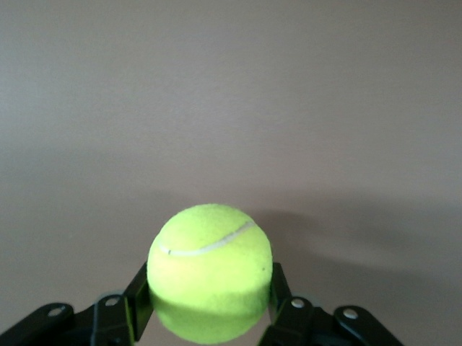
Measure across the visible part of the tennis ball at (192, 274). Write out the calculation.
Real span ≈ 5.8 cm
Endpoints: (147, 274), (271, 274)
Span in pixels = 271 - 147 = 124 px
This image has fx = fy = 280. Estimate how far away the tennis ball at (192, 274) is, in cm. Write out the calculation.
Distance from the camera = focal length * real span / span in pixels = 280 * 5.8 / 124 = 13.1 cm
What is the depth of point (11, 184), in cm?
25.7
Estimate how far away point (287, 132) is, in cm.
20.9
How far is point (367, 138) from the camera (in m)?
0.20
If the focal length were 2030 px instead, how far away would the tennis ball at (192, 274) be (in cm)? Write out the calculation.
Distance from the camera = focal length * real span / span in pixels = 2030 * 5.8 / 124 = 95.0 cm
